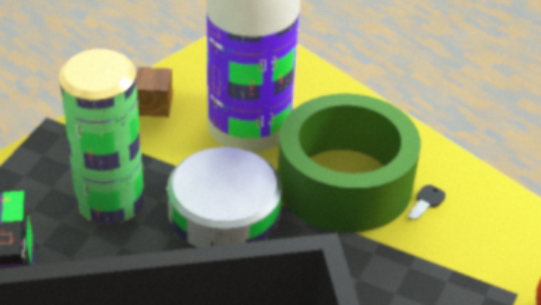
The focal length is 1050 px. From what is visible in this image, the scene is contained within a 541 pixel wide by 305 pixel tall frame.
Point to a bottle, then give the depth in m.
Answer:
(251, 36), 0.784 m

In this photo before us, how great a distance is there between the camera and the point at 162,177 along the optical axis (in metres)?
0.84

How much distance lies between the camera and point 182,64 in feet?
3.10

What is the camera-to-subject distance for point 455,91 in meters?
2.00

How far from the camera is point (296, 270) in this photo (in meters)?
0.70

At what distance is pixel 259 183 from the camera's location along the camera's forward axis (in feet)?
2.58

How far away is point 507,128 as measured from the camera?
192.6 cm

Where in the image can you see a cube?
(153,91)

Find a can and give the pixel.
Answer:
(103,136)
